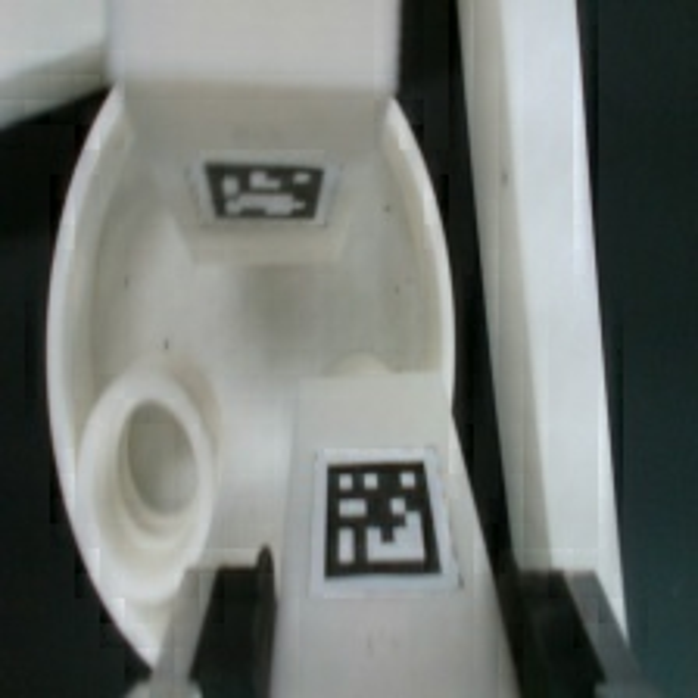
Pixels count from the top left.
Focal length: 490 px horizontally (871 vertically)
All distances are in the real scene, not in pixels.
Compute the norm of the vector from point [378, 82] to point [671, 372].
Around 157 mm.
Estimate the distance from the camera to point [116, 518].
Around 131 mm.
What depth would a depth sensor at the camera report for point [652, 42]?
Around 162 mm.
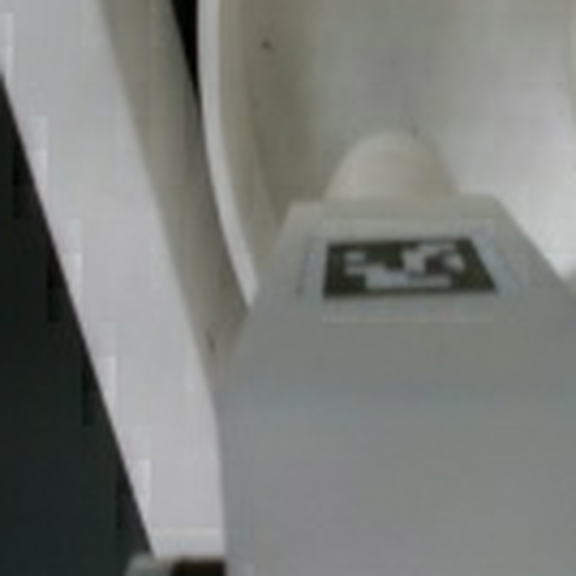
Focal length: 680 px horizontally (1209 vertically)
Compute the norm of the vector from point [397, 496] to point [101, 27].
Around 78 mm.
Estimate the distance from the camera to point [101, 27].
Around 122 mm.
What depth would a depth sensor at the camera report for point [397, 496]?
Around 69 mm.
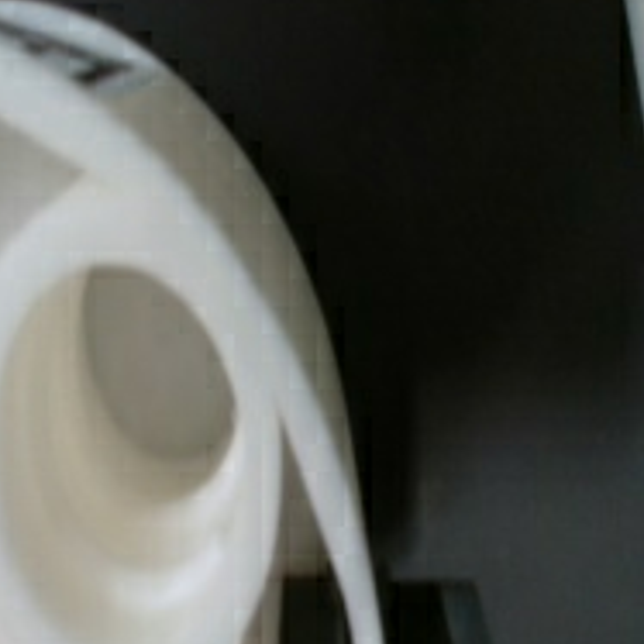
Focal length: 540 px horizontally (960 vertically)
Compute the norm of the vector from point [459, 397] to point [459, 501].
Around 11 mm.
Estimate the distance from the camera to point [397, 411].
Around 90 mm.
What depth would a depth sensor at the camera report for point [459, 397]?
Around 90 mm.
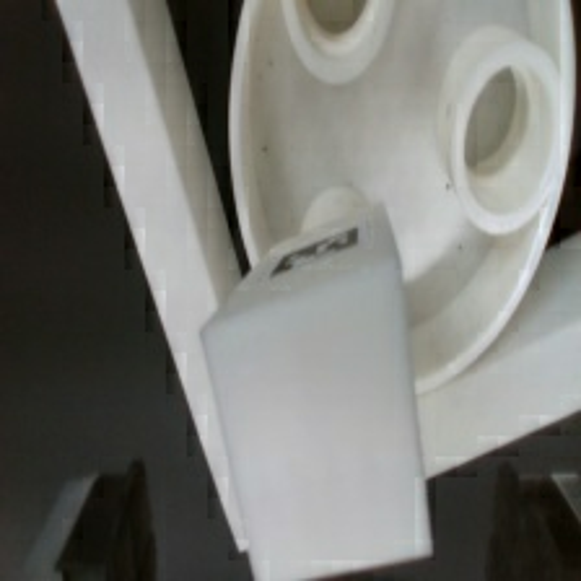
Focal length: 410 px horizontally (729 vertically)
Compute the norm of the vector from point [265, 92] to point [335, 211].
Around 34 mm.
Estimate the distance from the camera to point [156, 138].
Around 128 mm.
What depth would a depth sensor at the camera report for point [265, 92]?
Around 143 mm.
